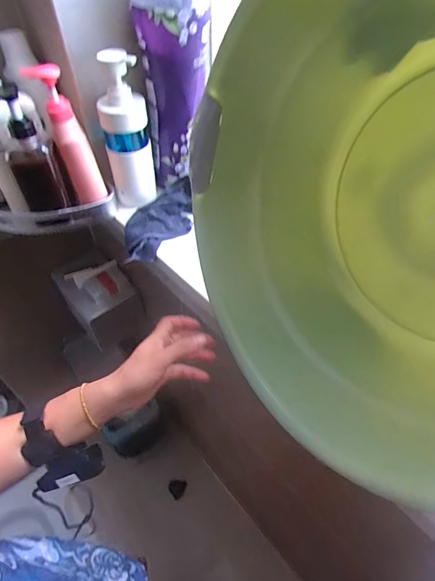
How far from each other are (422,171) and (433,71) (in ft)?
0.327

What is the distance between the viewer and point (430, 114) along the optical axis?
1.325 feet

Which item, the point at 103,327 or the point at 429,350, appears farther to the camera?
the point at 103,327

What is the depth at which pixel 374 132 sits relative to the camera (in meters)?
0.462

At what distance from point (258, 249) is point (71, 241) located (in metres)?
0.418

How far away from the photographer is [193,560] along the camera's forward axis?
146.5 cm

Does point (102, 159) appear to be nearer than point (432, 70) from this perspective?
No

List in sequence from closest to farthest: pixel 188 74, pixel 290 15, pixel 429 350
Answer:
pixel 290 15 → pixel 429 350 → pixel 188 74

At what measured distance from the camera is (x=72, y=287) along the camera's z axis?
0.864 metres

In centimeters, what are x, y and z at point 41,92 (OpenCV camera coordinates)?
(-26.2, -29.4, 55.7)

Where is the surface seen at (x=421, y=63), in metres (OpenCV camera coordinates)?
(0.207, -0.230, 0.380)

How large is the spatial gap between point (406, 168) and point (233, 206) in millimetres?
225

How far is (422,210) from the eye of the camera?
441 mm

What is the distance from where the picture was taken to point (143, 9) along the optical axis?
20.33 inches

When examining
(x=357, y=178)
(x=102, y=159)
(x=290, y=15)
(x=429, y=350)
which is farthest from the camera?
(x=102, y=159)

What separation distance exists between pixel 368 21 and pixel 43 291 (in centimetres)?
81.2

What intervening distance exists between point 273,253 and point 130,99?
33.3 centimetres

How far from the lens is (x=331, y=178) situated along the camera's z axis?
1.744 ft

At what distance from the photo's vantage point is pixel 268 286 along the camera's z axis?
701 millimetres

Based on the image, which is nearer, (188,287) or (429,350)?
(429,350)

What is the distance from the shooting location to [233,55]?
1.201 ft

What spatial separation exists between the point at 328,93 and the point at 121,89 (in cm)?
30.3

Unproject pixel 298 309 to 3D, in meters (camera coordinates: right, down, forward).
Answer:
(0.159, 0.036, 0.733)
